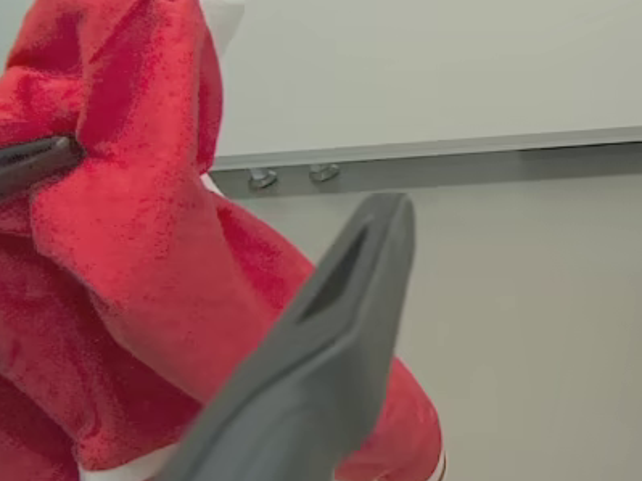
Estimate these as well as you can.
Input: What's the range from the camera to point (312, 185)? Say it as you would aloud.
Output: one thousand one hundred nine millimetres
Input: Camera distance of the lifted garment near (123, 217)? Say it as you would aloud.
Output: two hundred fifty-four millimetres
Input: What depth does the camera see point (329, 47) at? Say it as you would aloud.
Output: nine hundred twenty millimetres
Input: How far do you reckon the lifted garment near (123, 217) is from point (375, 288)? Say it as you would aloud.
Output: one hundred seventy-one millimetres
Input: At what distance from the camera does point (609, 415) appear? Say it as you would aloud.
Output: six hundred sixty-one millimetres
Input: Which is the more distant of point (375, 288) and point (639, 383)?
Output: point (639, 383)
